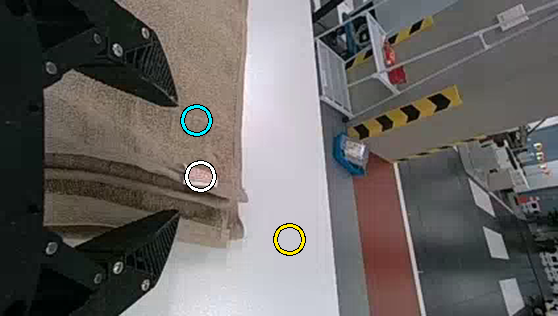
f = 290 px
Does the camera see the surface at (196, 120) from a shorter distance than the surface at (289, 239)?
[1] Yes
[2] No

[1]

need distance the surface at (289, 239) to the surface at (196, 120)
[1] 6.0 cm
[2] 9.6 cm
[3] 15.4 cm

[3]

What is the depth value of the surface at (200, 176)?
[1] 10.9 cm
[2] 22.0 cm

[2]

